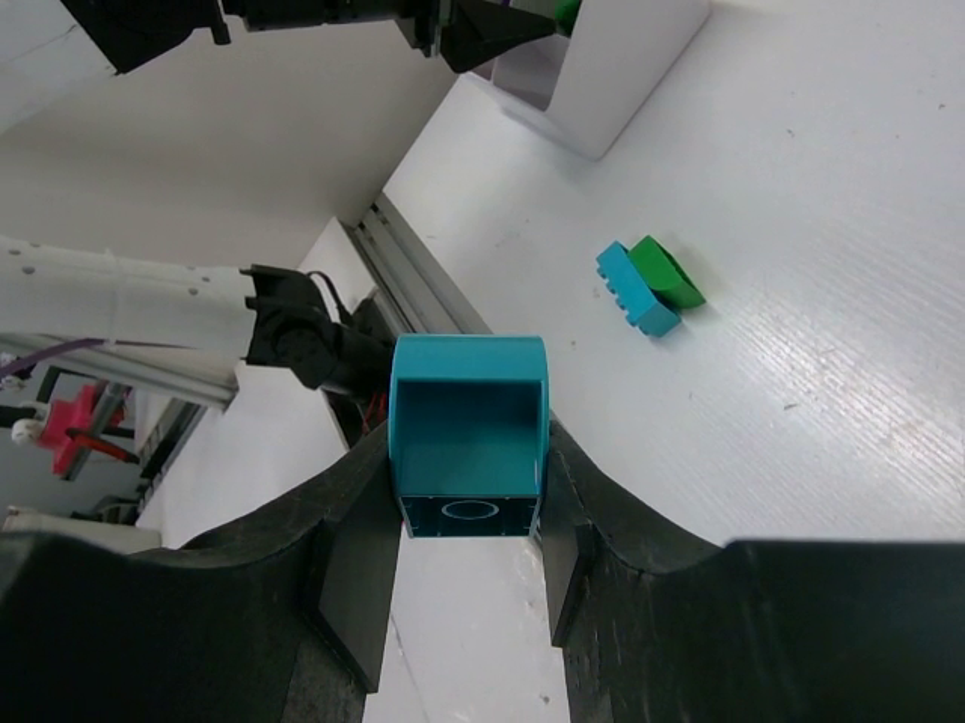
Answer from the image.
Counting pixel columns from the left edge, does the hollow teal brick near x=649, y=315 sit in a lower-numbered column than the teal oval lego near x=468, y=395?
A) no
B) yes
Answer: A
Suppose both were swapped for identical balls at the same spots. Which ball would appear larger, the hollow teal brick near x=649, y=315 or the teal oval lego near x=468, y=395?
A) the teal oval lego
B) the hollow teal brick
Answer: A
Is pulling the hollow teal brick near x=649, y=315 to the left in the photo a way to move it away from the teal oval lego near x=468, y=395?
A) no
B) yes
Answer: A
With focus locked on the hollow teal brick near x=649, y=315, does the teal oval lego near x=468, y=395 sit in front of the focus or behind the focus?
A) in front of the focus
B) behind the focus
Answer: A
